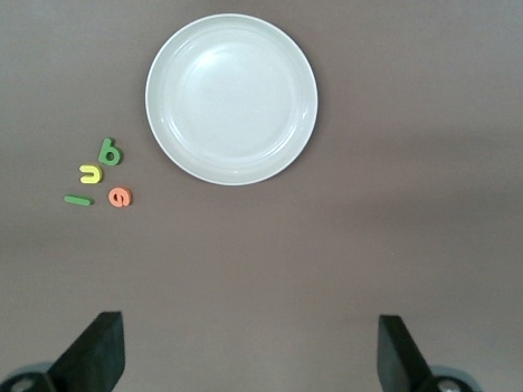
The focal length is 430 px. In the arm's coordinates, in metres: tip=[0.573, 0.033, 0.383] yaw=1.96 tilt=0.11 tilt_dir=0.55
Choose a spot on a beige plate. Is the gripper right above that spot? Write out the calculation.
Beige plate: pixel (231, 98)
Spot straight below the gripper: (265, 146)
Error right in the picture ≈ -0.039 m
Error up in the picture ≈ 0.059 m
Picture right, in the arm's axes = (cos(yaw), sin(yaw)) = (cos(1.96), sin(1.96)) = (-0.379, 0.925)
Picture up, in the arm's axes = (-sin(yaw), cos(yaw)) = (-0.925, -0.379)
Move = error right × picture right + error up × picture up = -0.039 × (-0.379, 0.925) + 0.059 × (-0.925, -0.379) = (-0.040, -0.058) m
New position = tip + move = (0.573, 0.033) + (-0.040, -0.058) = (0.533, -0.025) m
Length of the move = √((-0.040)² + (-0.058)²) = 0.070 m
Lined up (within 0.02 m)? 0.070 ≥ 0.02, so no
